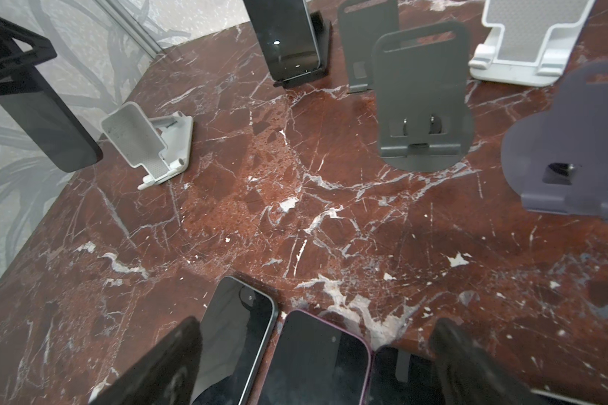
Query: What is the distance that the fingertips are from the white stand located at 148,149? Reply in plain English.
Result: Approximately 34.5 centimetres.
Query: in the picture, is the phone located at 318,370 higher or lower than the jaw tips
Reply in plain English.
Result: The phone located at 318,370 is lower in the picture.
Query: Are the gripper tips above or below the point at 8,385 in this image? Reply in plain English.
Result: The gripper tips appear above the point at 8,385 in the image.
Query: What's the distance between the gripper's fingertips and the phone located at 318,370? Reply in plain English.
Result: It measures 10.7 centimetres.
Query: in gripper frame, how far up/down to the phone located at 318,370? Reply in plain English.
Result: The up/down offset of the phone located at 318,370 from the tool axis, in the tool frame, is 9.9 centimetres down.
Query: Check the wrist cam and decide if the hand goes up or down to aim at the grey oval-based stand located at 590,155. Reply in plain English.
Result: Nudge it up.
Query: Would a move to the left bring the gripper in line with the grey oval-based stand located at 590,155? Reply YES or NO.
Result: NO
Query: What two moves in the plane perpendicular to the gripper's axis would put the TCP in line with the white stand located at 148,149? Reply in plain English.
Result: It's 22.0 centimetres to the left and 2.4 centimetres down in the gripper's frame.
